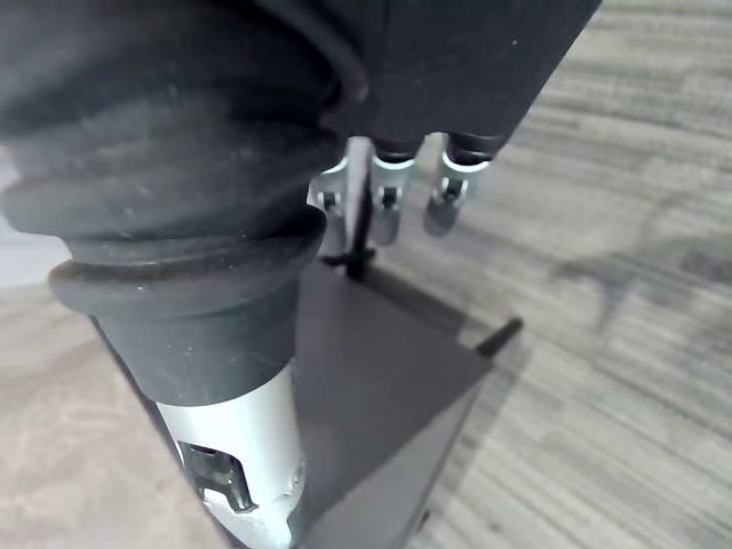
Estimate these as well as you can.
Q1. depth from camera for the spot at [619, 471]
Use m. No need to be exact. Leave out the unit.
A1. 0.64

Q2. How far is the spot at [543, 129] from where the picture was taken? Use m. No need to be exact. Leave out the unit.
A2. 0.60

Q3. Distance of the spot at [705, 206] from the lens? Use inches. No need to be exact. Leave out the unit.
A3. 19

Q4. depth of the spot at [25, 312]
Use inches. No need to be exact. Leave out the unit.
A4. 19

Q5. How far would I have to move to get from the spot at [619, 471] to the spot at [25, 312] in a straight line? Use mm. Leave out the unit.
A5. 1009

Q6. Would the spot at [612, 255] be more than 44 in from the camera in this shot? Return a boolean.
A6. False

